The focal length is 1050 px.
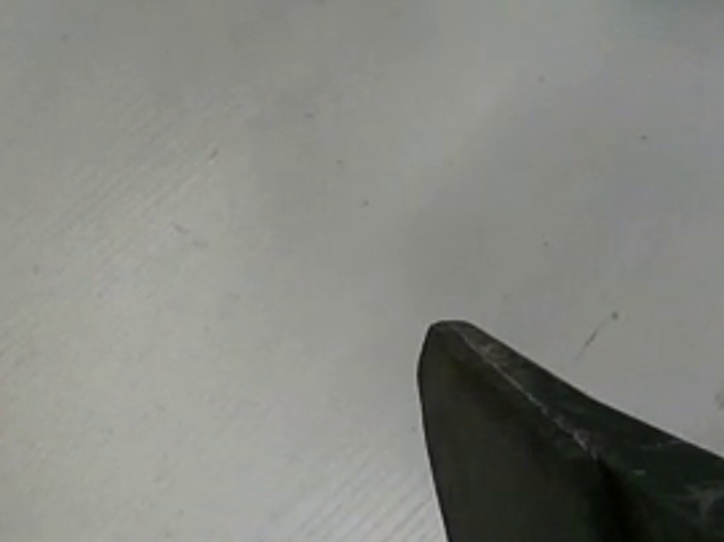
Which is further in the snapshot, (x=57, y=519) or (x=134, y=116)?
(x=134, y=116)

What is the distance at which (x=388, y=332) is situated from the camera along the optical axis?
1.220 ft

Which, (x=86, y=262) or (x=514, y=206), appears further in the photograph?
(x=514, y=206)

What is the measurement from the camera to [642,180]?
0.419 m

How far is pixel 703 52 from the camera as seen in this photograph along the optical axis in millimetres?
444

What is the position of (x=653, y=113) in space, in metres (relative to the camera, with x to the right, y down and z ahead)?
(0.110, -0.061, 0.429)

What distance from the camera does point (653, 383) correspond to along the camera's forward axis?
0.399m

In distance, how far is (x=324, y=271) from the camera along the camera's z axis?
0.370 m

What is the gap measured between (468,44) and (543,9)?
0.037m

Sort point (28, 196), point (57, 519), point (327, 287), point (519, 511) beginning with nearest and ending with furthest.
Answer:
1. point (519, 511)
2. point (57, 519)
3. point (28, 196)
4. point (327, 287)

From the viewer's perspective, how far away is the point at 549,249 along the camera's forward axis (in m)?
0.400

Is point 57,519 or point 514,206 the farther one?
point 514,206

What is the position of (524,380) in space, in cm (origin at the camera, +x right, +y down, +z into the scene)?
(1.7, 1.2, 12.2)

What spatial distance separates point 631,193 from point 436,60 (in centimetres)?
8.8

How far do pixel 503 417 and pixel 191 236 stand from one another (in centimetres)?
25.0

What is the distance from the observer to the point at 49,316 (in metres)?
0.335

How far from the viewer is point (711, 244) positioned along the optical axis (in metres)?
0.422

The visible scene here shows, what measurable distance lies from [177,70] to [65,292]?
91mm

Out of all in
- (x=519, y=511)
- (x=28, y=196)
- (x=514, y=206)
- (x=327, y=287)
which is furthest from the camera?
(x=514, y=206)

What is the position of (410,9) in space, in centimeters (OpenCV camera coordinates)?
(1.8, -10.0, 40.7)

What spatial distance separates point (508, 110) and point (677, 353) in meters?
0.107

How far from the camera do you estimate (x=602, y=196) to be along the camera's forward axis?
0.412 m

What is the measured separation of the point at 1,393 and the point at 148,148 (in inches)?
3.88
